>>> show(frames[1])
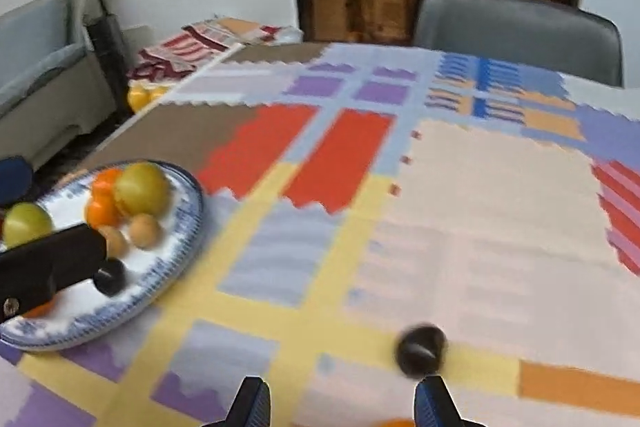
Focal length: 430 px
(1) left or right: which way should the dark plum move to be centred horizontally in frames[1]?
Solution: left
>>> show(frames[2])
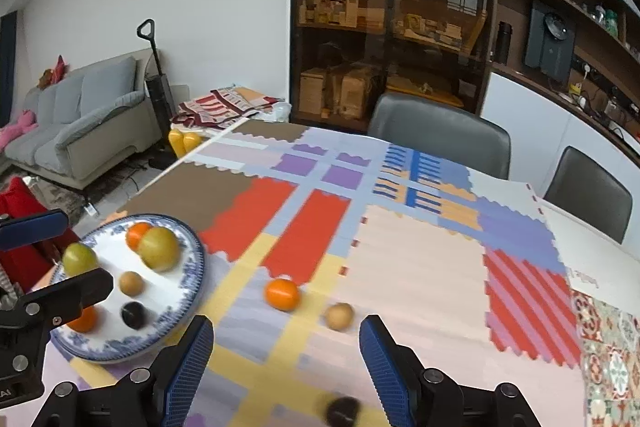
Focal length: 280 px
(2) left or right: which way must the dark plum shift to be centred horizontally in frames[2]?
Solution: right
